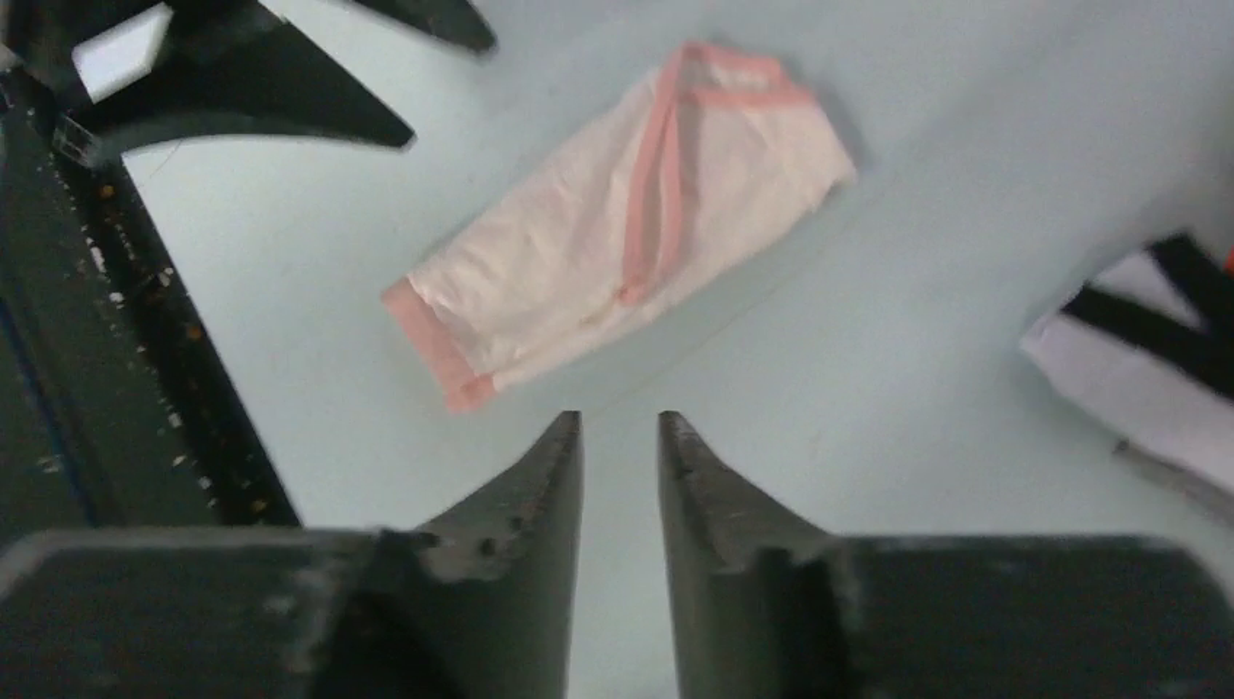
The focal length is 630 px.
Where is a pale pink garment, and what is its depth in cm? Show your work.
Pixel: (687, 178)
Endpoints: (439, 381), (800, 86)
Apparent size = √((800 − 439)² + (381 − 86)²) = 466 px
True size ≈ 22.2 cm
Distance = focal length × true size ÷ apparent size = 630 × 22.2 ÷ 466 = 30.0 cm
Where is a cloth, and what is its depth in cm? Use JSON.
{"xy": [1132, 350], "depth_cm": 24.5}
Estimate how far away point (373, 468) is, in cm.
30.5
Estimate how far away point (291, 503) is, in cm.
31.1
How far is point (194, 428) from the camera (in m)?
0.319
